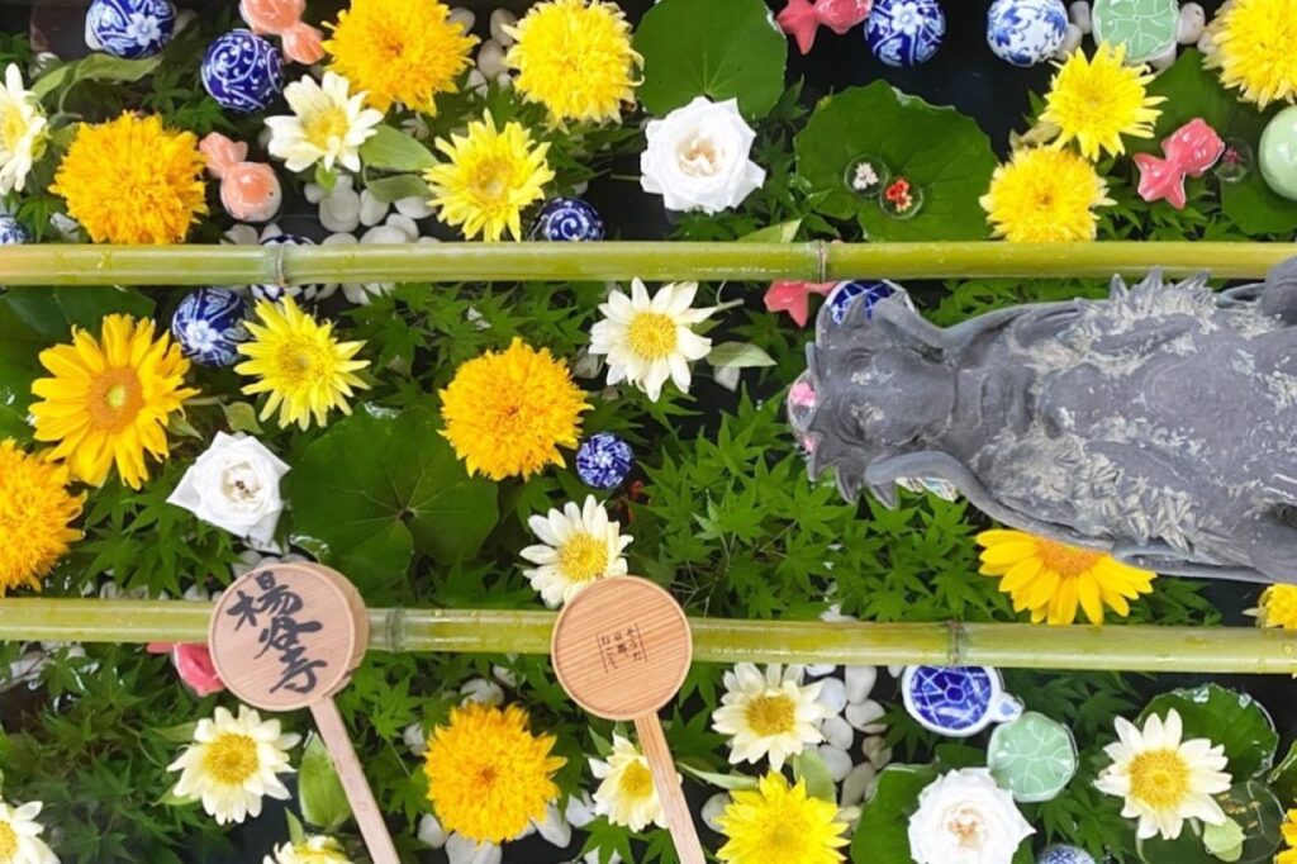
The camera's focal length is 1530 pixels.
Quick check: width of the floating flower at pixel (110, 399)? I need it in centimeters. Answer: 10.0 cm wide.
2.7 cm of clearance, enough for the wooden stick handle at pixel (355, 782)? Answer yes or no. Answer: yes
Do you know how wide the blue and white ceramic ball at pixel (243, 71) is? I need it in centimeters. Answer: I'd say 4.9 cm.
What is the true length of the yellow chrysanthemum at pixel (1060, 578), not its size in pixels? I need it in centimeters. Answer: My estimate is 9.8 cm.
What's the physical length of the pink glass fish figurine at pixel (241, 179)? I need it in centimeters. Answer: Roughly 6.1 cm at its longest.
Estimate the pink glass fish figurine at pixel (241, 179)'s real width, not how big it looks in the image. I need it in centimeters. Answer: The pink glass fish figurine at pixel (241, 179): about 3.2 cm.
the depth at the blue and white ceramic ball at pixel (243, 71)? I need it in centimeters. Answer: 89.2 cm.
How big is the red glass fish figurine at pixel (1178, 162) along its longest side? I need it in centimeters. Answer: Estimated 5.8 cm.
